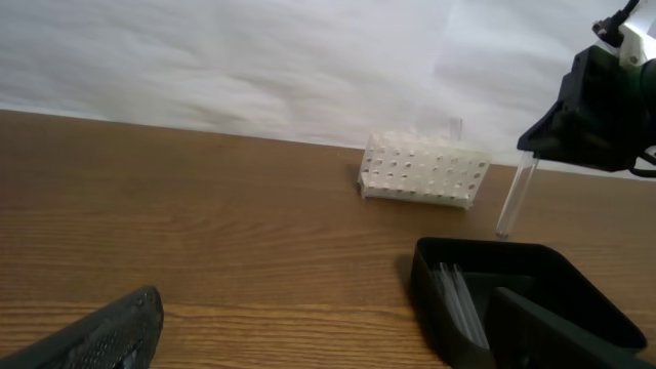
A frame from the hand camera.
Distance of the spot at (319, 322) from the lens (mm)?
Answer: approximately 302 mm
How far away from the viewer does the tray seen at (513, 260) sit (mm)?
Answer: approximately 386 mm
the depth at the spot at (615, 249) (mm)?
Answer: approximately 499 mm
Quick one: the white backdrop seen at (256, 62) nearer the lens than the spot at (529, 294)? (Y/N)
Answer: N
